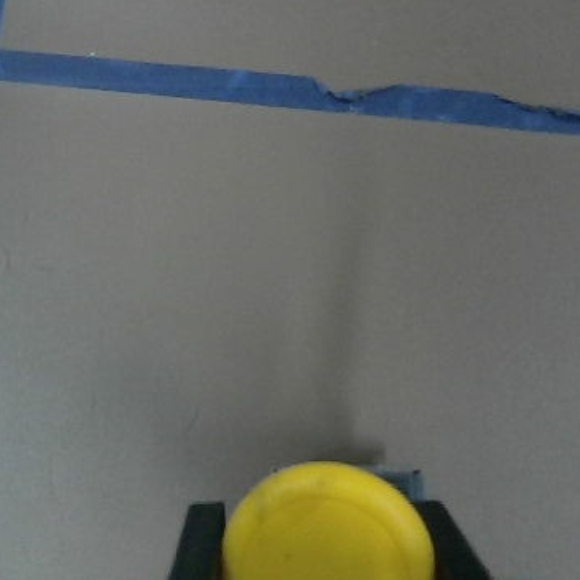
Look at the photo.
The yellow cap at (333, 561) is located 2.6 cm from the end effector's fingertips.
